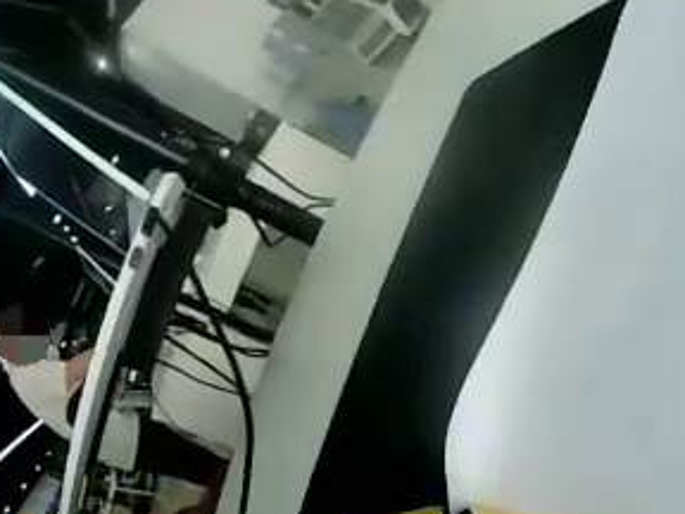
**Point x=626, y=160 vs the black cover near x=474, y=286: is the first one nearer the camera?
[1] Yes
[2] No**
[1]

**Point x=524, y=315 vs point x=498, y=232: is the first one nearer the camera?
[1] Yes
[2] No**
[1]

**Point x=341, y=5 vs point x=200, y=60: is the first one nearer the camera?
[1] No
[2] Yes**
[2]

**Point x=186, y=3 vs point x=129, y=298: is the first one nearer the camera?
[1] No
[2] Yes**
[1]

**Please estimate how far point x=524, y=315 lies from the black cover near x=474, y=286.
[1] 3.3 cm
[2] 1.7 cm**
[1]

**If you stretched a string from point x=626, y=160 straight to point x=186, y=3, how long would it be?
[1] 933.6 cm
[2] 477.0 cm**
[2]

